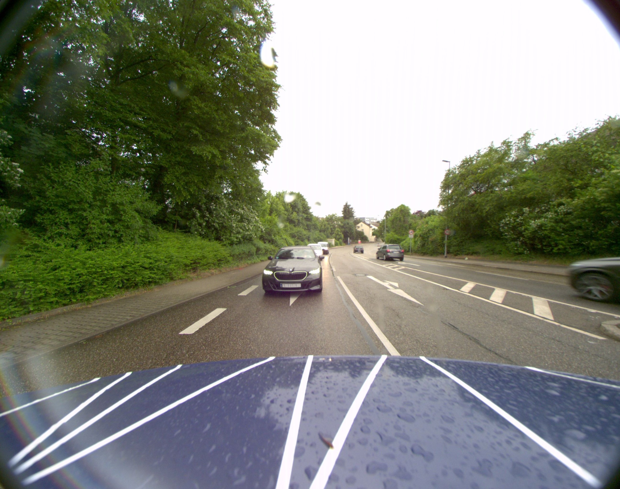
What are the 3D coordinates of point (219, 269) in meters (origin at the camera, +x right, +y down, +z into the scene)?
(-4.64, 1.17, 11.08)

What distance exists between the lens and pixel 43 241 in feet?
18.3

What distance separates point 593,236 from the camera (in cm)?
1124

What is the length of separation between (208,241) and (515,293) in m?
14.0

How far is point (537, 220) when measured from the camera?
14.1 metres

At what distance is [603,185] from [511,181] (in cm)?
599

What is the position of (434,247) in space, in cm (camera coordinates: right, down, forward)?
(1439, 10, 2535)

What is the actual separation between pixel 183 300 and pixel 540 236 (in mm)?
19404

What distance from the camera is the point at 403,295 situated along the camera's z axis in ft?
23.0

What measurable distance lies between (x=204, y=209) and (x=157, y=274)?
571 centimetres

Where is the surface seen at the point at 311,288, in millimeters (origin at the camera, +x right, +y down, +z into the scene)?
(11, 1208, 6298)

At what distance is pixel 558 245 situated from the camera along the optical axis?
1258 centimetres

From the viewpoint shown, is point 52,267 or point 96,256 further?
point 96,256

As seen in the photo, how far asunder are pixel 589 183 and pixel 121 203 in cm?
2070

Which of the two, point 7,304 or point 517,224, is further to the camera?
point 517,224

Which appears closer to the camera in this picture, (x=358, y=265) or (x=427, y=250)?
(x=358, y=265)

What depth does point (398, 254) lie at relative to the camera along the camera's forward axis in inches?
752

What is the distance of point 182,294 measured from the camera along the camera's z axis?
701 centimetres

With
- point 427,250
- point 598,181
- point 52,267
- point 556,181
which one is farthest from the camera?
point 427,250

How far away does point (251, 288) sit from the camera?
8385 mm

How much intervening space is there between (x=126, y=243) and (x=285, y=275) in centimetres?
499

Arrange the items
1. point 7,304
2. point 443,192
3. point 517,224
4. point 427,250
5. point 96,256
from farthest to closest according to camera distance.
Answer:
point 427,250
point 443,192
point 517,224
point 96,256
point 7,304

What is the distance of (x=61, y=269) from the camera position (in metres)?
4.93
